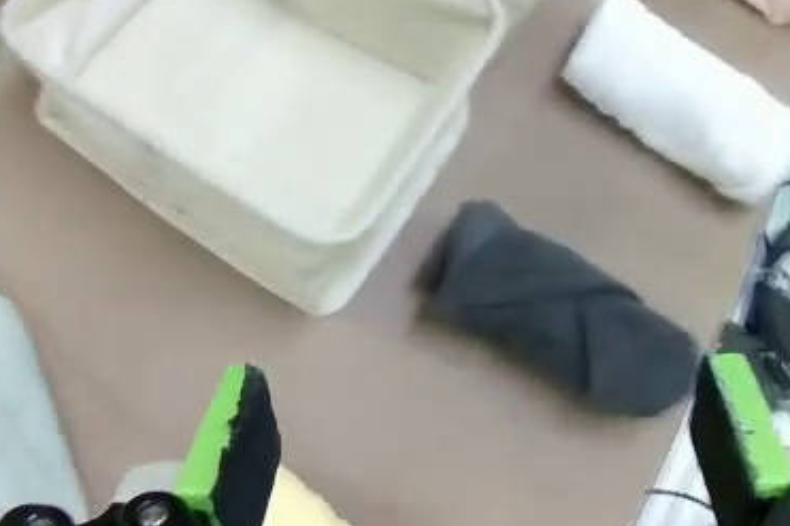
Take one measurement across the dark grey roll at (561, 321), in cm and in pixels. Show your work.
True span: about 8.0 cm
Edges: (535, 368), (593, 266)
Apparent span = sqrt((593 - 535)^2 + (368 - 266)^2) = 117 px
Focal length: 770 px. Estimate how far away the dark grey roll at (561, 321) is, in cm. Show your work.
Distance from the camera = focal length * true span / apparent span = 770 * 8.0 / 117 = 52.6 cm
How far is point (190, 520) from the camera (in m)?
0.09
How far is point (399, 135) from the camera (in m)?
0.59
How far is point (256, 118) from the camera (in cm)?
56.8
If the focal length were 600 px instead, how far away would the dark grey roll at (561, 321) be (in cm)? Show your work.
Distance from the camera = focal length * true span / apparent span = 600 * 8.0 / 117 = 41.0 cm
